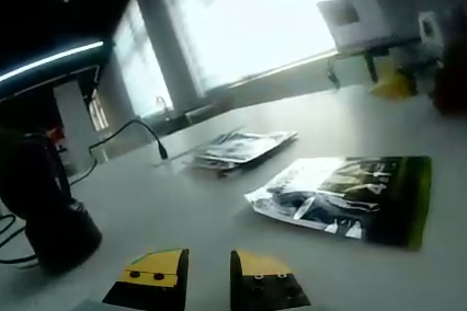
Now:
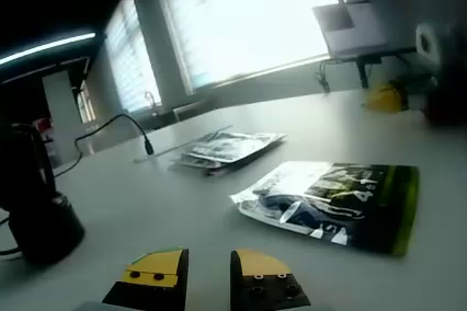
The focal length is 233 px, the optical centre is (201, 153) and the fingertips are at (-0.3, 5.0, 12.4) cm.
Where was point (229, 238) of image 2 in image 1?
[244, 237]
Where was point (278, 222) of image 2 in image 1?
[293, 219]
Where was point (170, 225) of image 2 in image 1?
[185, 226]
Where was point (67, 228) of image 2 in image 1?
[83, 234]
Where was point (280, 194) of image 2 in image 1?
[294, 191]
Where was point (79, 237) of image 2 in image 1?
[96, 242]
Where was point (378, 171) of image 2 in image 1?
[391, 163]
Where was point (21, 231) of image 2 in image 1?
[37, 239]
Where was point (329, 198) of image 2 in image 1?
[342, 193]
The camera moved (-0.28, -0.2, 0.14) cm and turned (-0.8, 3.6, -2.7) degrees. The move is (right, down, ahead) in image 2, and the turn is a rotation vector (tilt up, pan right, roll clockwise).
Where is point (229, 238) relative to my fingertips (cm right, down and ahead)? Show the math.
Match in image 1: (244, 237)
Lens distortion: small
Corrected for the turn = (244, 237) rotated by (0.8, -3.6, 2.7) degrees = (225, 234)
Shift in x = 225 − 229 = -4 px, too small to triangulate
Depth by eye ≈ 18.7 cm
Right of the camera ≈ 2.4 cm
Down from the camera ≈ 7.2 cm
Offset = (right, down, depth) − fingertips = (2.4, 7.2, 18.7) − (-0.3, 5.0, 12.4) = (2.7, 2.2, 6.3) cm
Between the fingers? no
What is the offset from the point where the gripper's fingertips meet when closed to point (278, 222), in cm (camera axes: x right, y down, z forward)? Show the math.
Match in image 1: (293, 219)
Lens distortion: too large to triangulate
Depth by eye ≈ 17.4 cm
Right of the camera ≈ 6.3 cm
Down from the camera ≈ 5.6 cm
Offset = (right, down, depth) − fingertips = (6.3, 5.6, 17.4) − (-0.3, 5.0, 12.4) = (6.6, 0.6, 5.0) cm
Between the fingers? no
